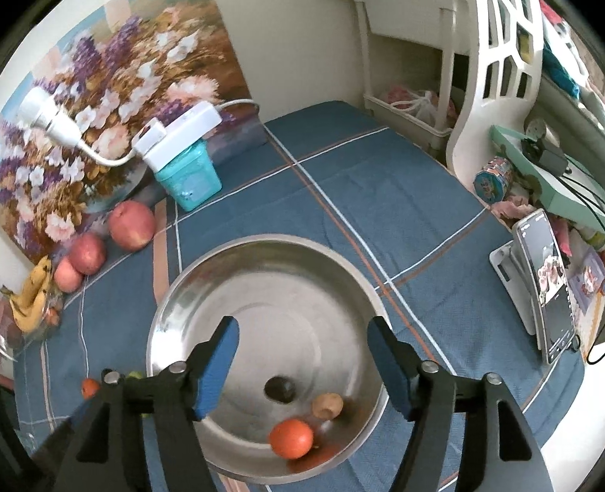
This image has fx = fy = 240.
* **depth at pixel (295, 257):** 9in
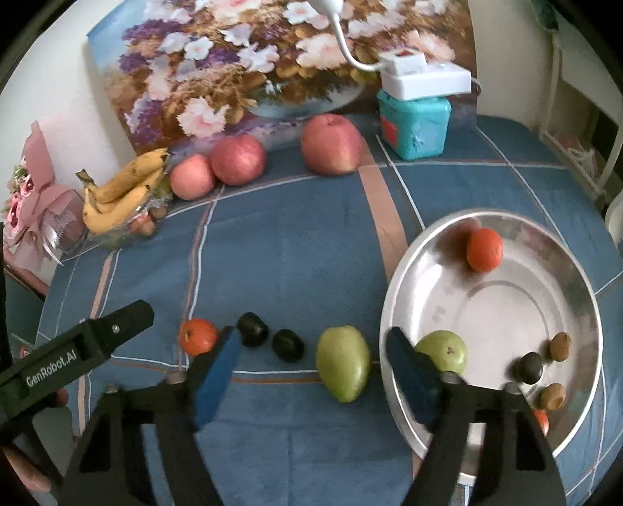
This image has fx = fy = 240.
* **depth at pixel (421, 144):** 10in
